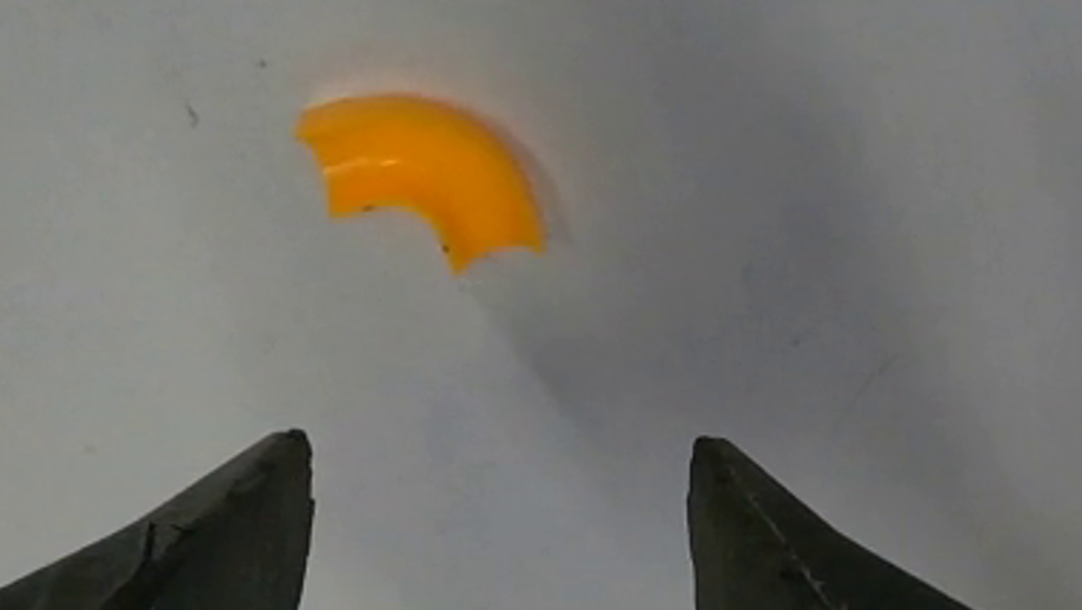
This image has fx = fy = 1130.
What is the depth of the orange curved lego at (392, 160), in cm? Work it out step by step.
Real size ≈ 4.3 cm
Edge pixels: (302, 118), (543, 230)
Size in the image = √((543 − 302)² + (230 − 118)²) = 266 px
Depth = focal length × real size ÷ size in the image = 1130 × 4.3 ÷ 266 = 18.3 cm
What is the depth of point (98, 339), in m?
0.206
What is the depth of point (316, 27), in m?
0.173
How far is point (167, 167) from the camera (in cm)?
18.6
